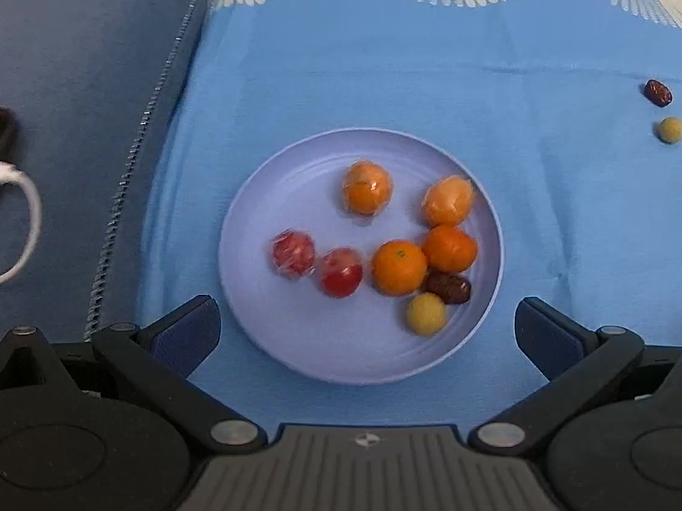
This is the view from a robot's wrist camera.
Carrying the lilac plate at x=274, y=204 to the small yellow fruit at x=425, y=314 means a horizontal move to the right in the frame.
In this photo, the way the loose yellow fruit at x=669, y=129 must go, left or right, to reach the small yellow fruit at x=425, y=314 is left.
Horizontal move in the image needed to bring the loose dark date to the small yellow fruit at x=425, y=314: left.
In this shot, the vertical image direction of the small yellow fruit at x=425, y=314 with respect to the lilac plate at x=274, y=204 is down.
